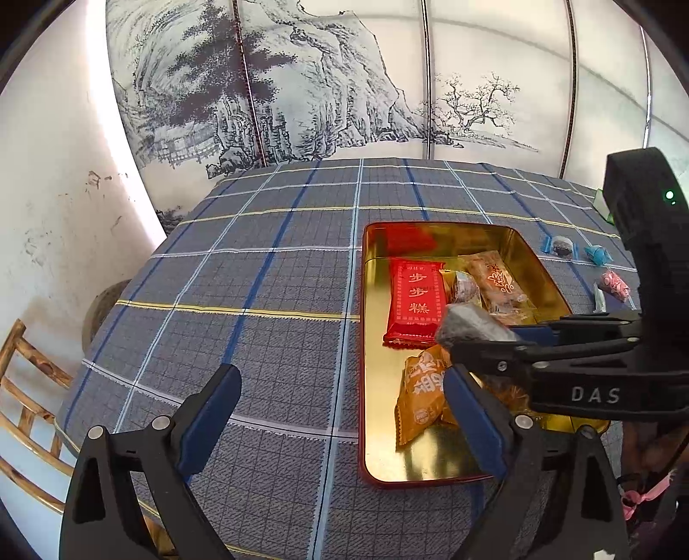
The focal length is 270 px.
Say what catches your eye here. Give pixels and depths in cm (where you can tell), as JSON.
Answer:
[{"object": "gold tin tray", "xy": [375, 336], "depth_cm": 22.6}, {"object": "red packet", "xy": [416, 302], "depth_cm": 23.1}, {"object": "wooden chair", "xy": [41, 360]}, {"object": "orange packet", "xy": [420, 399], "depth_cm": 14.9}, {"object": "grey clear-wrapped snack bar", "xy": [467, 325]}, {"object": "painted screen", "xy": [345, 86], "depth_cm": 55.3}]

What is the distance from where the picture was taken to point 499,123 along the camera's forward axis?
56.2cm

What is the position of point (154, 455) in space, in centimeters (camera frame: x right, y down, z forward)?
(-5.2, 4.5, 4.9)

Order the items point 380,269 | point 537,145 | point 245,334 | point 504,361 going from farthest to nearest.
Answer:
point 537,145 > point 380,269 > point 245,334 > point 504,361

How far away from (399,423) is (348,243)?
227 millimetres

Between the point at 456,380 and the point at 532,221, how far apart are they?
406mm

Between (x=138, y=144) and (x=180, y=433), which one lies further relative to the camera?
(x=138, y=144)

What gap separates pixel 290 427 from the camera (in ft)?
0.570

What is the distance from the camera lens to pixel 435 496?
12.8 cm

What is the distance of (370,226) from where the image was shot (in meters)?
0.263

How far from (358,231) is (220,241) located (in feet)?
0.691

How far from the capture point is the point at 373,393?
190 millimetres

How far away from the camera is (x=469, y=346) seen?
0.135 m

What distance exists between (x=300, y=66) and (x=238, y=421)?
0.771 m

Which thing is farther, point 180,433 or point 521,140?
point 521,140

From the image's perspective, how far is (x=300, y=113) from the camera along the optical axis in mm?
608

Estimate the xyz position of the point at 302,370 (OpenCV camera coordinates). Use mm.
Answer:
(-33, 63, 209)

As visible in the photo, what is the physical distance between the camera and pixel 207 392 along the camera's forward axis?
0.081m
